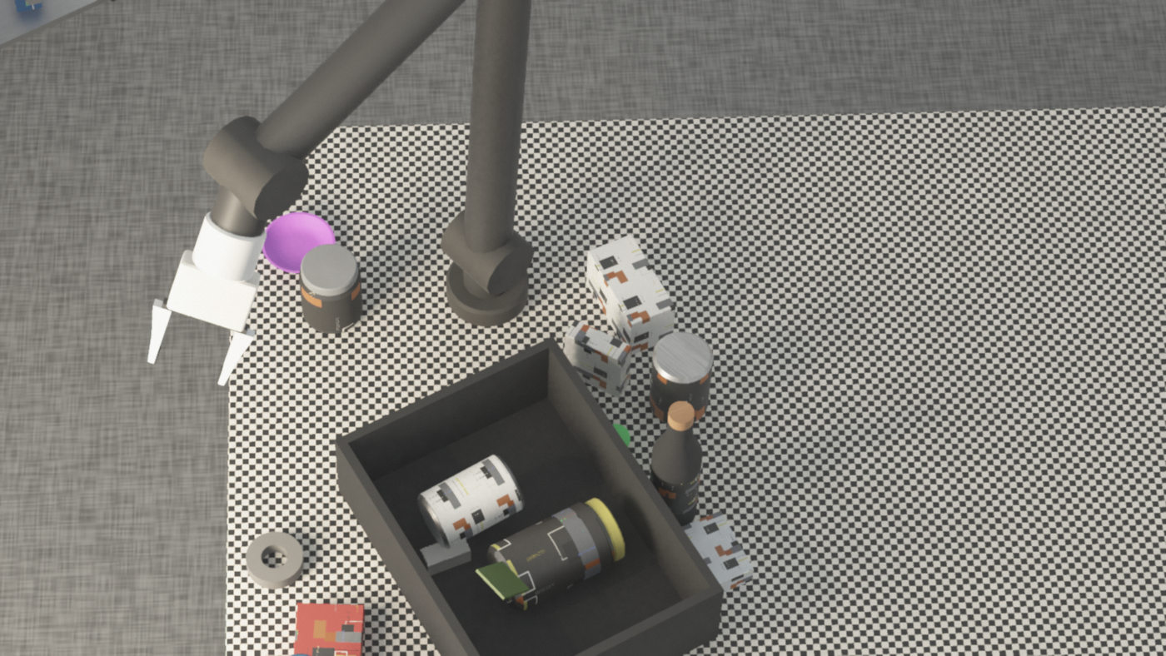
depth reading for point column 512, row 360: 12.5 ft.
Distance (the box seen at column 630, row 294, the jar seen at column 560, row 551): 1.3 ft.
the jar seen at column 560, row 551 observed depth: 12.1 ft.
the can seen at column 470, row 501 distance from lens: 12.2 ft.
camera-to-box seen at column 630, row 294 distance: 12.8 ft.
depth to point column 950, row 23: 17.5 ft.
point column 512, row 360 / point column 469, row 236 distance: 0.6 ft.
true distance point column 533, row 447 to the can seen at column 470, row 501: 0.6 ft.
